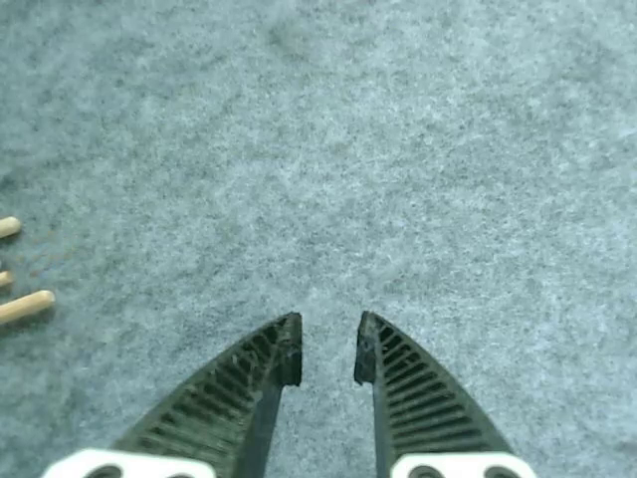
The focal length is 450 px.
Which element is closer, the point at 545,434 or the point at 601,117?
the point at 545,434

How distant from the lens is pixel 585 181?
0.528ft

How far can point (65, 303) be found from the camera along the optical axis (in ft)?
0.48

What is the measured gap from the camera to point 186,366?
0.14 meters

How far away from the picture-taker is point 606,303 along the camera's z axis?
0.15m

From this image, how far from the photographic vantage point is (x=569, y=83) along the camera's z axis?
17.0 centimetres

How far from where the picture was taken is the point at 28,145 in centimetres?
15.9

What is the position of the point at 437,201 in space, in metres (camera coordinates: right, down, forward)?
(0.038, -0.013, 0.158)

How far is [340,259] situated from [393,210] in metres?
0.03

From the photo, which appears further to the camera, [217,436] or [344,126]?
[344,126]

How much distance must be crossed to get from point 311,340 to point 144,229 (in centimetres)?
6.7

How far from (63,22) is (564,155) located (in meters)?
0.20

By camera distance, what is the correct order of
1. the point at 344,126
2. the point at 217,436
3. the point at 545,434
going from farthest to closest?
1. the point at 344,126
2. the point at 545,434
3. the point at 217,436

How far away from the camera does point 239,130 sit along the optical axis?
0.16m

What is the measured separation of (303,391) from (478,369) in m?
0.06

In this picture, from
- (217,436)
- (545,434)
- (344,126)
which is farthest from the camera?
(344,126)

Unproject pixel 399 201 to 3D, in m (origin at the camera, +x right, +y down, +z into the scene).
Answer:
(0.024, -0.013, 0.157)

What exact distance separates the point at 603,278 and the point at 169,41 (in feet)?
0.58

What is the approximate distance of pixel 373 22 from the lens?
17.7 centimetres

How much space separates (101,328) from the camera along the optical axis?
144 millimetres

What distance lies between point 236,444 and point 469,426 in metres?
0.04

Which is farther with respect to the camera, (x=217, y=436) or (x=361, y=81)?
(x=361, y=81)

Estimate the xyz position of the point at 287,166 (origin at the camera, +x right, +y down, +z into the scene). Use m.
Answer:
(-0.015, -0.026, 0.159)
